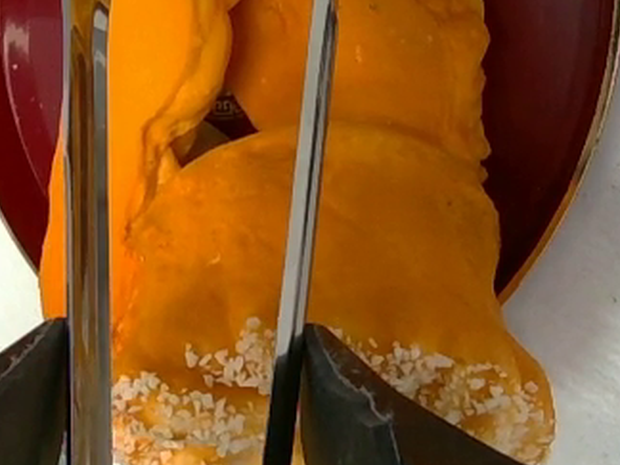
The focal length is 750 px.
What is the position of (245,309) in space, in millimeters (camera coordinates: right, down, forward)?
(-15, 18, 176)

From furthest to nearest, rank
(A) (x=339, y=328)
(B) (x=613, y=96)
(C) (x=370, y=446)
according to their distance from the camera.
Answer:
(B) (x=613, y=96) → (A) (x=339, y=328) → (C) (x=370, y=446)

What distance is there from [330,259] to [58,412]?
0.079 metres

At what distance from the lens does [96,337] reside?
0.126m

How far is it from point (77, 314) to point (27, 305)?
0.313 meters

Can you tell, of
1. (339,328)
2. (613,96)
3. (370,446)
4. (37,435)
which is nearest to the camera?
(370,446)

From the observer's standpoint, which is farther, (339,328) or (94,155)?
(339,328)

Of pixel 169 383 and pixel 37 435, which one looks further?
pixel 169 383

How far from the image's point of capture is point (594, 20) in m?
0.231

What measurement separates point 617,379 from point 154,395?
0.160m

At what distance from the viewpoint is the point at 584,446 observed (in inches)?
10.55

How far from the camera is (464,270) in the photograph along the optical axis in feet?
0.640

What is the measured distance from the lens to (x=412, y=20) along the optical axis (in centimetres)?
22.1

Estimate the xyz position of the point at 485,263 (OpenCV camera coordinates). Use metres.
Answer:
(0.047, 0.009, 0.213)

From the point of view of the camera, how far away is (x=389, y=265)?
183mm

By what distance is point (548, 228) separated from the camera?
23.2 centimetres

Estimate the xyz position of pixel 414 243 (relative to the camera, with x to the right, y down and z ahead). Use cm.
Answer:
(2.5, 0.3, 19.1)

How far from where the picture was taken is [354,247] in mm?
187

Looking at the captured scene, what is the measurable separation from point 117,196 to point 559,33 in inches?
5.85

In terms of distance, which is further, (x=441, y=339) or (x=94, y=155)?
(x=441, y=339)

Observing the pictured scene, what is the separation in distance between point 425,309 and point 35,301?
299mm

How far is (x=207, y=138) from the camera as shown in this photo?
261mm

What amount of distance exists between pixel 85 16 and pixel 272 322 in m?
0.076
